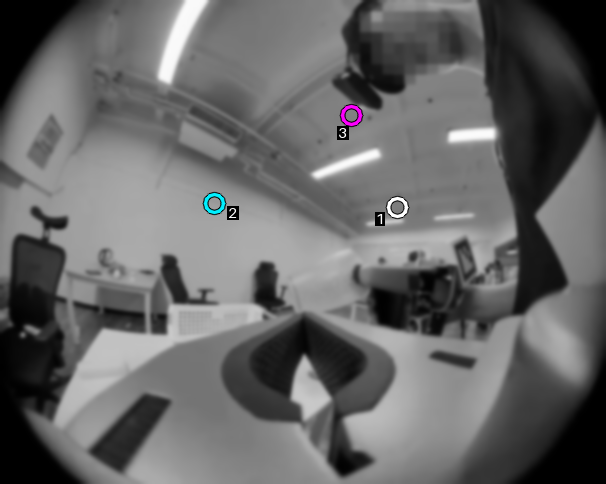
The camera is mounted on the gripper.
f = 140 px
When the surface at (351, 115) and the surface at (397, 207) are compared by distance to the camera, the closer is the surface at (351, 115).
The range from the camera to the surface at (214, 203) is 2.32 meters.
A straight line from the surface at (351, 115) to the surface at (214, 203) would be 2.81 meters long.
